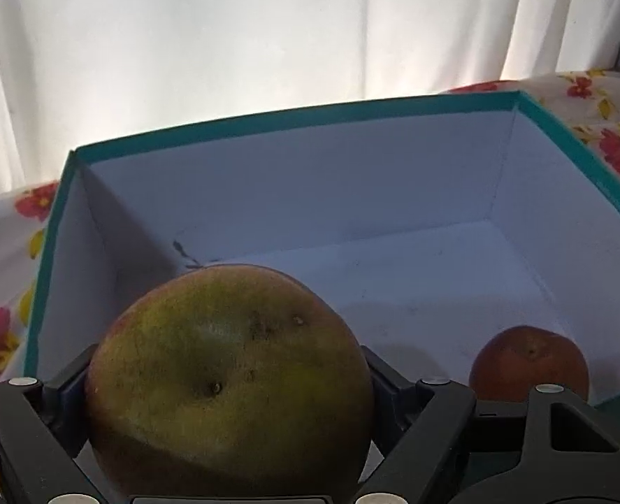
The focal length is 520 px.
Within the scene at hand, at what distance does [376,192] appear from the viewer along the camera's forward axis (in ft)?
1.130

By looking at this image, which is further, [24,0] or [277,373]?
[24,0]

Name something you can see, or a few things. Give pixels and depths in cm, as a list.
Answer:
- round green-brown fruit (229, 383): 10.0 cm
- small reddish-brown fruit (530, 362): 24.9 cm

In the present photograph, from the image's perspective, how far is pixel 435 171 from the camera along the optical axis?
13.46 inches

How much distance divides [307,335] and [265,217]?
0.234 m

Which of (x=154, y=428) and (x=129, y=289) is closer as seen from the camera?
(x=154, y=428)

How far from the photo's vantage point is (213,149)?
294 mm

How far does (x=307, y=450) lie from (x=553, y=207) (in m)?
0.269

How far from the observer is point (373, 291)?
34.1 cm

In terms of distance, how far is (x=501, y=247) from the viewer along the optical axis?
368 millimetres

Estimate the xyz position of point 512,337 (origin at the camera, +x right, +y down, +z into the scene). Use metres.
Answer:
(0.111, 0.047, 0.267)

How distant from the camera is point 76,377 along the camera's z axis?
10.9cm

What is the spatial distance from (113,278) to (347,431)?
0.267 metres

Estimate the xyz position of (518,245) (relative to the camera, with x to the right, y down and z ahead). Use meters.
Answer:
(0.152, -0.004, 0.359)

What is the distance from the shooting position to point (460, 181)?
0.354 m

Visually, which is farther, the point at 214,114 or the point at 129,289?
the point at 214,114

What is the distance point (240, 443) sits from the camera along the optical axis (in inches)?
3.72

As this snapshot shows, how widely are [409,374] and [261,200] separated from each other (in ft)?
0.460
